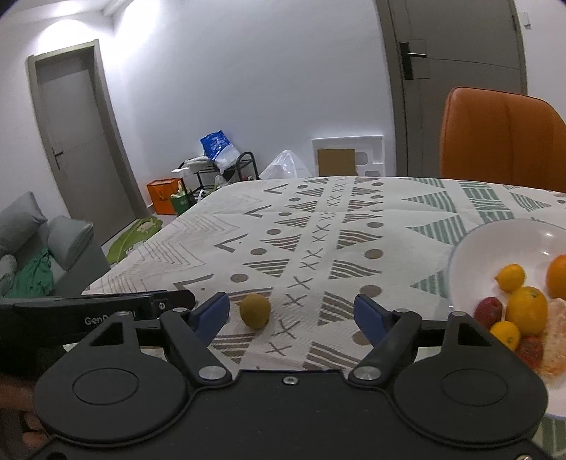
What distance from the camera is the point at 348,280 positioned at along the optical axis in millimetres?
231

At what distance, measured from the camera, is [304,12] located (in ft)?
3.914

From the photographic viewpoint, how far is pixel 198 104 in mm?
1811

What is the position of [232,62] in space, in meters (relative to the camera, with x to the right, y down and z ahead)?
(-0.413, -1.196, 1.537)

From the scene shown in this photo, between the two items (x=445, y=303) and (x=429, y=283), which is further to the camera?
(x=429, y=283)

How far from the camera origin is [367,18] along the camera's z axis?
3.600 ft

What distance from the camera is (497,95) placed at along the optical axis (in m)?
0.471

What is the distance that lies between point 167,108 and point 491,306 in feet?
7.974

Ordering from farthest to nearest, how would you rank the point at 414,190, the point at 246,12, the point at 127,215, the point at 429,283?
the point at 127,215 > the point at 246,12 > the point at 414,190 > the point at 429,283

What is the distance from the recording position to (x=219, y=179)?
6.175 feet

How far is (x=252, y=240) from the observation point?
1.054 ft

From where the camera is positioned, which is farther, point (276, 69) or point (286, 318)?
point (276, 69)

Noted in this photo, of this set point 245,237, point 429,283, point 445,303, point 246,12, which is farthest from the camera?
point 246,12

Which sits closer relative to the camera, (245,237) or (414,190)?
(245,237)

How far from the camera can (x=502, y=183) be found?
507mm

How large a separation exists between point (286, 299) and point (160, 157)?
2.510 meters

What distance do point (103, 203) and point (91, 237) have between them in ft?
4.002

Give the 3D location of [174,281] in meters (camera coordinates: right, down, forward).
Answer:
(-0.130, 0.054, 0.273)

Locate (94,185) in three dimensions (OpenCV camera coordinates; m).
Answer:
(-1.912, -0.467, 2.010)

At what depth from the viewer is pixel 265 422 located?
0.041m

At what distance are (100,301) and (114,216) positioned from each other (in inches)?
108.79

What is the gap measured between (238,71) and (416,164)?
1339mm

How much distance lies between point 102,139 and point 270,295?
9.061 feet
